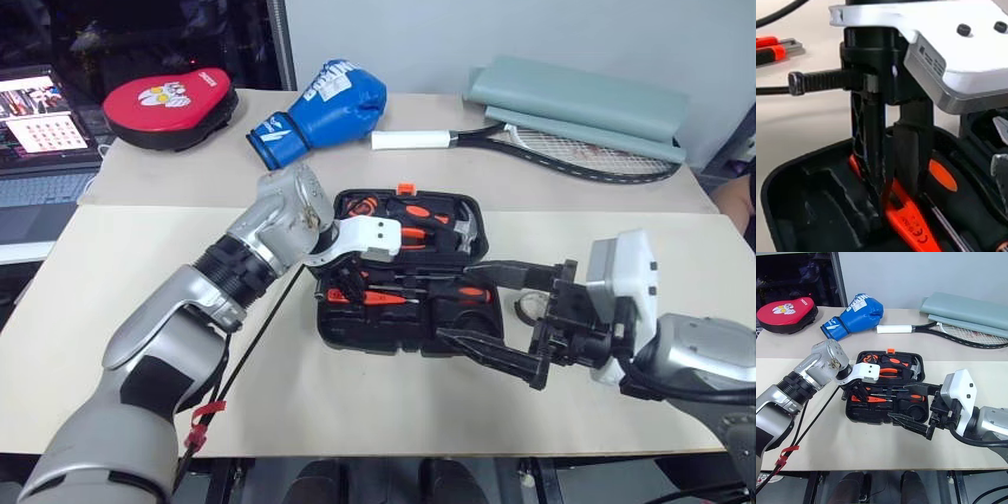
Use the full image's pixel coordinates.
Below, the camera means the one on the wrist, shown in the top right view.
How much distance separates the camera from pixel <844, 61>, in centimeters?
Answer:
25.7
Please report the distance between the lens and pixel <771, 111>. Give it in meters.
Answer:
0.375
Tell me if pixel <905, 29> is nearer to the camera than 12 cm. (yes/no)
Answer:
no
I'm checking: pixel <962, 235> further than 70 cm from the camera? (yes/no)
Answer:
no
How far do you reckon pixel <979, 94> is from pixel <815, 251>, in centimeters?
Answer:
13.3
